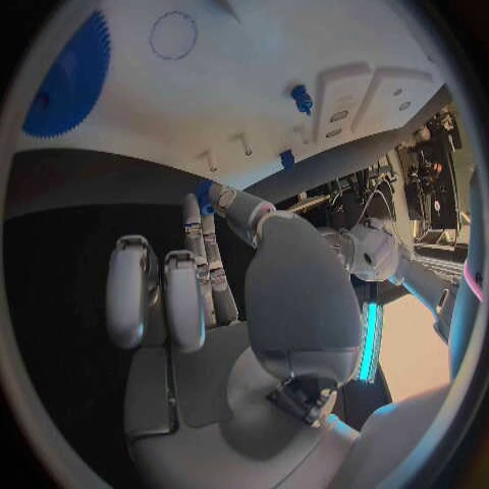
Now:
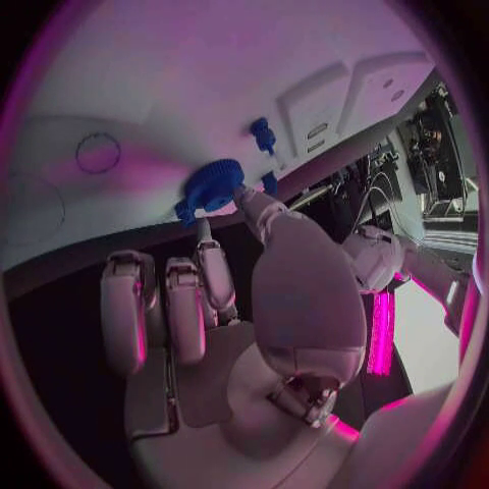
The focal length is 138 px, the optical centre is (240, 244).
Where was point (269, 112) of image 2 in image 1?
[310, 81]
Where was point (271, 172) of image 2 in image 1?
[289, 151]
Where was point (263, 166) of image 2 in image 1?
[286, 139]
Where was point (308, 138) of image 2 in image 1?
[331, 121]
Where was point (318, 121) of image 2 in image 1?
[341, 107]
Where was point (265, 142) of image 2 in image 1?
[304, 104]
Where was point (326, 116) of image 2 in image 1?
[348, 105]
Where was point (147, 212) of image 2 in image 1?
[173, 145]
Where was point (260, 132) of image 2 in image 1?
[299, 97]
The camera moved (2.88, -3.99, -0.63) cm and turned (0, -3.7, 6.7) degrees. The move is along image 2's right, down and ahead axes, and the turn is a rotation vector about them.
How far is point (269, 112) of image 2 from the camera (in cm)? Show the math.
Same point in image 1: (310, 81)
Lens distortion: too large to triangulate
Depth: about 7.8 cm
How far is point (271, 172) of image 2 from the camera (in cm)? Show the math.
Same point in image 1: (289, 151)
Lens distortion: too large to triangulate
Depth: about 18.4 cm
